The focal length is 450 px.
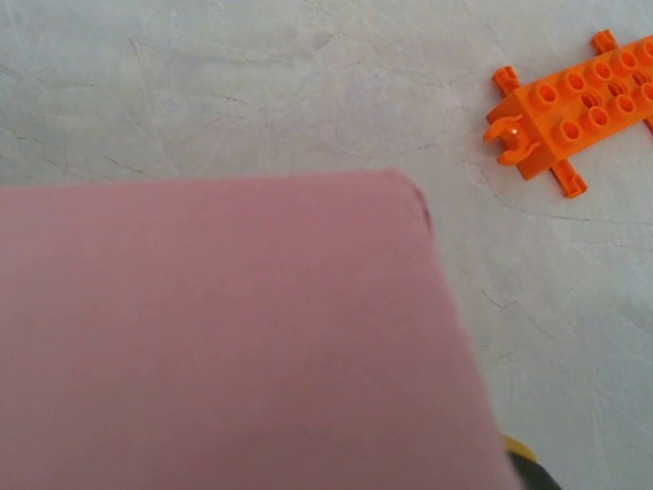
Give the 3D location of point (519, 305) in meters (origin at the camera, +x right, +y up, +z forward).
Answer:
(0.070, -0.022, 0.164)

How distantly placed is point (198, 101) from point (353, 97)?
5.7 cm

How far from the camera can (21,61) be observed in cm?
14.3

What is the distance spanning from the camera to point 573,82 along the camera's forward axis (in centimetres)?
17.5

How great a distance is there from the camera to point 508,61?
196 millimetres

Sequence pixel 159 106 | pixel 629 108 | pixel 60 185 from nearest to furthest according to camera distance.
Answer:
pixel 60 185, pixel 159 106, pixel 629 108

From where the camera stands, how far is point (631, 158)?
0.198 meters

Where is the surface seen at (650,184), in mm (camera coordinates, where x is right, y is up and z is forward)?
(142, 26, 197)

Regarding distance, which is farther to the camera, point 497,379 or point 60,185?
point 497,379

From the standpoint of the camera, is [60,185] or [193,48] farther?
[193,48]

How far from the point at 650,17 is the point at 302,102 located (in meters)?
0.199

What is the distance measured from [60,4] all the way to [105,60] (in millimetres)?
26

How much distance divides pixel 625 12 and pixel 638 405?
0.629ft

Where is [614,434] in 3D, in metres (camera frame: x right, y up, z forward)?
(0.101, -0.067, 0.159)

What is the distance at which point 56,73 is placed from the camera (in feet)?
0.475

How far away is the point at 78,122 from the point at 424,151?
0.396ft

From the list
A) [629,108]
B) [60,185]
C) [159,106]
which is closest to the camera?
[60,185]

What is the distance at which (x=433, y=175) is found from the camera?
170 millimetres

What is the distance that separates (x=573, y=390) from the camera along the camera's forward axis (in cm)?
16.0

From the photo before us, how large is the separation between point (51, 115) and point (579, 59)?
0.221 meters

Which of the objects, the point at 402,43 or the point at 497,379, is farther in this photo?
the point at 402,43

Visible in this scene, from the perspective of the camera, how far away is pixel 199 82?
0.156 meters

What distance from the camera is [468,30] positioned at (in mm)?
195
